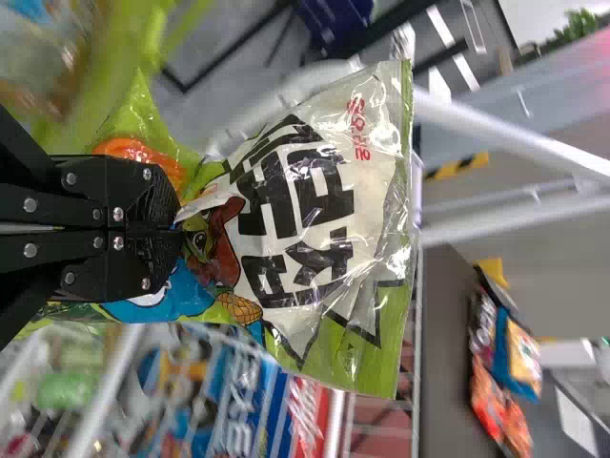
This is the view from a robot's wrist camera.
### From where this photo was taken, how far away is point (x=585, y=83) (m)? Just the number.
1.56

### what's the real distance point (x=133, y=445) to point (x=113, y=194)
Give it in m. Just the number.
0.39

### what's the gap in depth from point (x=113, y=194) to point (x=427, y=194)
Give it in m. Just the number.
1.85

### What's the z-distance of point (x=331, y=58) from the camera (m)? Just the number.
2.02

### Work out which of point (x=486, y=273) and point (x=133, y=445) is closer to the camera.
point (x=133, y=445)

### Compute the norm of the vector from point (x=585, y=83) to point (x=331, y=58). Give it in m. Just the number.
1.18

### What's the distance to point (x=161, y=405) from the camera position (m)? Just the number.
0.41

